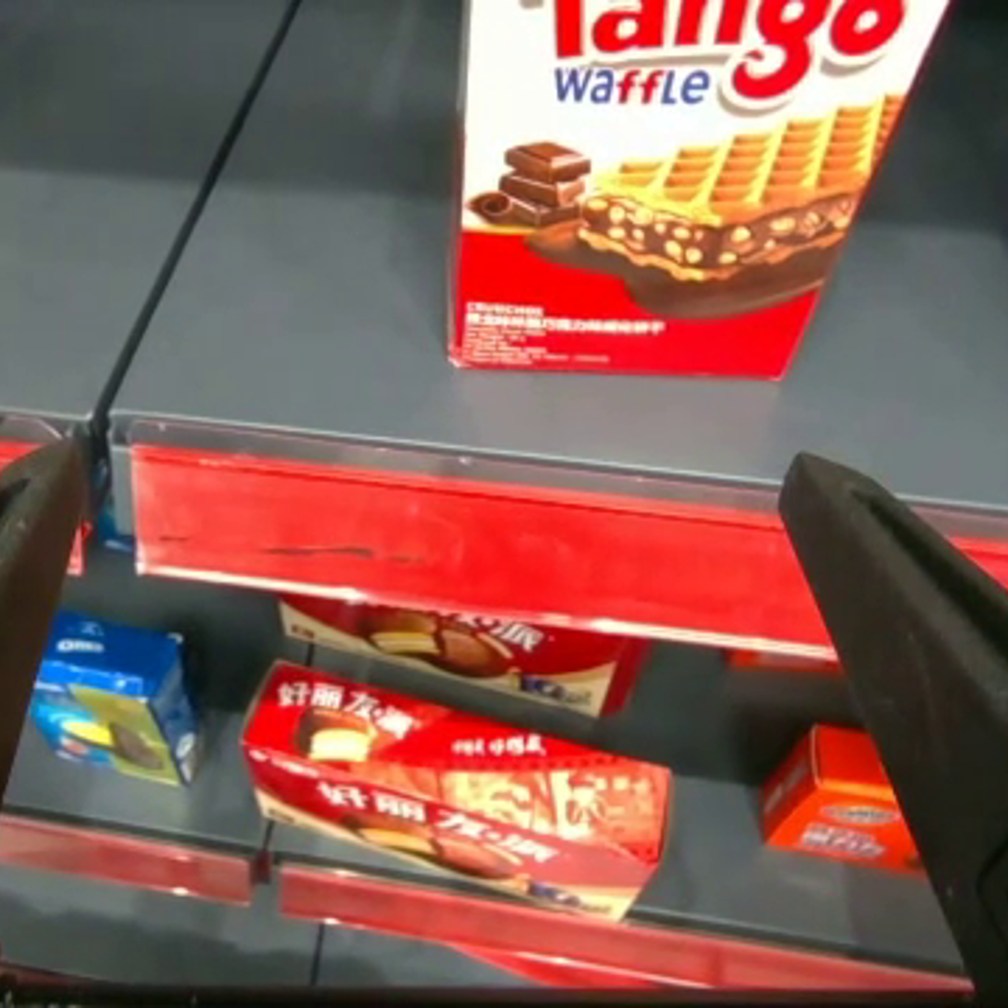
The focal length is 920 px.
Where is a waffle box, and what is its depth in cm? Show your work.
Position in the image: (679, 121)
Endpoints: (463, 174), (863, 190)
Size in pixels = √((863 − 463)² + (190 − 174)²) = 400 px
Actual size ≈ 9.7 cm
Distance from the camera = focal length × actual size / size in pixels = 920 × 9.7 / 400 = 22.3 cm
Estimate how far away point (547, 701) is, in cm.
62.6
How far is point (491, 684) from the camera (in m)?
0.63
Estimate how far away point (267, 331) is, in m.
0.29
